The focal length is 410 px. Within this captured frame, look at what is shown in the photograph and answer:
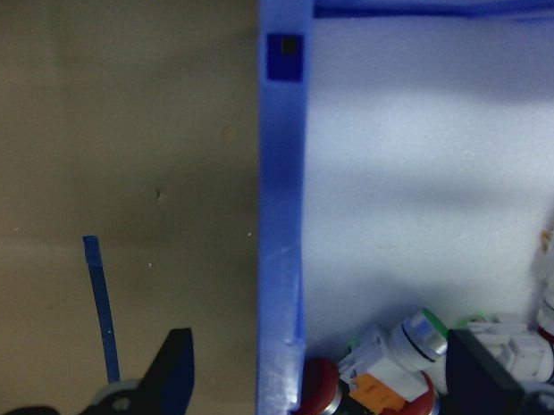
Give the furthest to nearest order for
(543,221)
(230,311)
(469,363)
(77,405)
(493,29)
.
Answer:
(77,405), (230,311), (543,221), (493,29), (469,363)

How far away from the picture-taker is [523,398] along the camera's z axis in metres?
0.10

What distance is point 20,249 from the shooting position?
27.7cm

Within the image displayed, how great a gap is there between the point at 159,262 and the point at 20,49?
147 mm

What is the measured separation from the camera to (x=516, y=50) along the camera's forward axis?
8.39 inches

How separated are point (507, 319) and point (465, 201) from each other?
9.4 cm

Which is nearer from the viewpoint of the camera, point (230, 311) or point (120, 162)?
point (120, 162)

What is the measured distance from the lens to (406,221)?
25.1 cm

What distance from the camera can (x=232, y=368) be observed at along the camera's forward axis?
307 millimetres

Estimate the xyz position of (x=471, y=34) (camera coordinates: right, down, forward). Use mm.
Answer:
(100, -89, 211)

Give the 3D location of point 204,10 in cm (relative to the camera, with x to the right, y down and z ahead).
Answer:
(-3.8, -10.3, 21.4)

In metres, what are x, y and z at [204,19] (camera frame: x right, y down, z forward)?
(-0.038, -0.099, 0.216)

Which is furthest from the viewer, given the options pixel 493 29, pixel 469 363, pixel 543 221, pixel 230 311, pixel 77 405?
pixel 77 405

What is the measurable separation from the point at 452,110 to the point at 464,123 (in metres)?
0.01

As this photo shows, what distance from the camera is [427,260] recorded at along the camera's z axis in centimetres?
26.0

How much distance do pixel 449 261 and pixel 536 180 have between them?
0.07 meters

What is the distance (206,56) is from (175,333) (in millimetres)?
149

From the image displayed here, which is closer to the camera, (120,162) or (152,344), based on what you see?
(120,162)

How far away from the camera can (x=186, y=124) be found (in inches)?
9.29

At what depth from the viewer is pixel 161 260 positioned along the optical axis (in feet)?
0.90

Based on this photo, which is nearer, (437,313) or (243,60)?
(243,60)

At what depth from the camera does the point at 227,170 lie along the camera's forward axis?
24.5cm

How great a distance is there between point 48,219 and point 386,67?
0.23m
